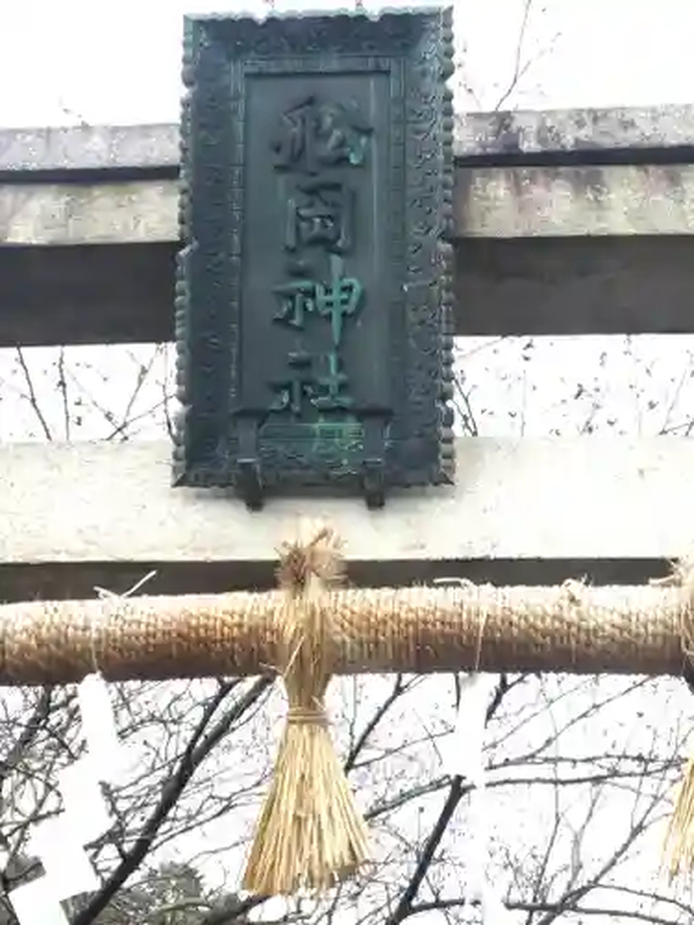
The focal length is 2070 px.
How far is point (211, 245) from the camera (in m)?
4.011
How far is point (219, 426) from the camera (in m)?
3.944
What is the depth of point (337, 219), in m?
4.005
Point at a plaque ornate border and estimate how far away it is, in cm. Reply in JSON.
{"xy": [409, 252], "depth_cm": 398.8}
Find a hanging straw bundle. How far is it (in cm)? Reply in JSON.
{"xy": [306, 750], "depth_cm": 297.4}
